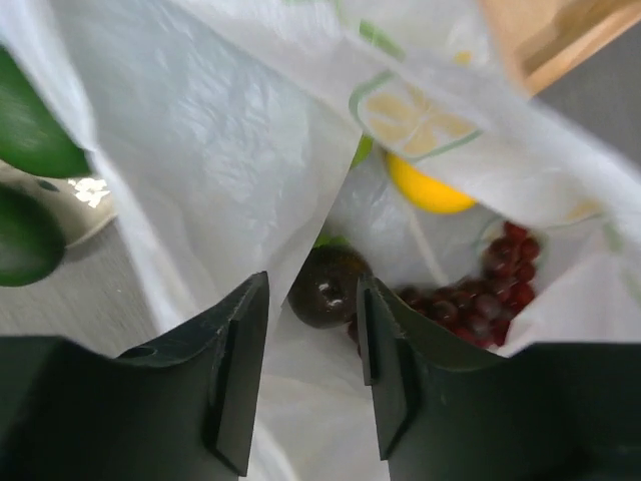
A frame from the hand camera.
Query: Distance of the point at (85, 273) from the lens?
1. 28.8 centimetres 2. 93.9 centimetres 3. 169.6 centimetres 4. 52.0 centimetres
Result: 1. 28.8 centimetres
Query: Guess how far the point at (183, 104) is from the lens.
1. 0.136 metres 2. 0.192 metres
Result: 2. 0.192 metres
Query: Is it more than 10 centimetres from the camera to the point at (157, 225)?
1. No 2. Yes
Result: 2. Yes
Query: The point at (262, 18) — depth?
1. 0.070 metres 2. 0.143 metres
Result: 2. 0.143 metres
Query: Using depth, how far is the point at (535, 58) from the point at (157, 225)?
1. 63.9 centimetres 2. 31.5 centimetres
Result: 2. 31.5 centimetres
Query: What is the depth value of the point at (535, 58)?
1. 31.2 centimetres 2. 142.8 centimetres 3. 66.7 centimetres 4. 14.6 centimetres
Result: 1. 31.2 centimetres
